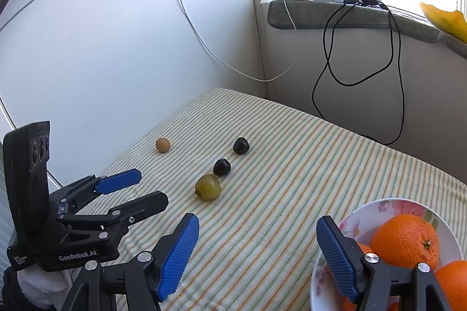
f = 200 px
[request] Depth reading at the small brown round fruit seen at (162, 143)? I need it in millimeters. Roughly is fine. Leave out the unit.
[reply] 316
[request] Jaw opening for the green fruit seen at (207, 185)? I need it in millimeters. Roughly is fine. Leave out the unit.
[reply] 32
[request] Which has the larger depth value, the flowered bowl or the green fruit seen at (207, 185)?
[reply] green fruit
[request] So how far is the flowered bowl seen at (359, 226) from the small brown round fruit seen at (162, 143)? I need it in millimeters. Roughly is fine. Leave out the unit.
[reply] 316
